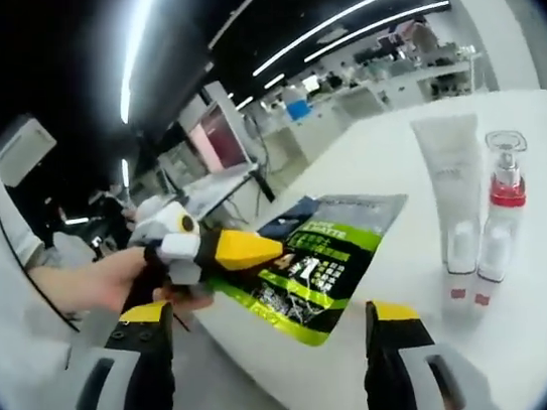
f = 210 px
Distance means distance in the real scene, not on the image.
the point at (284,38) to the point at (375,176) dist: 4659 millimeters
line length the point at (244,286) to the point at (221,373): 214 millimeters
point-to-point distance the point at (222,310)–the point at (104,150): 3853 millimeters
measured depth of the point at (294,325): 105 millimeters
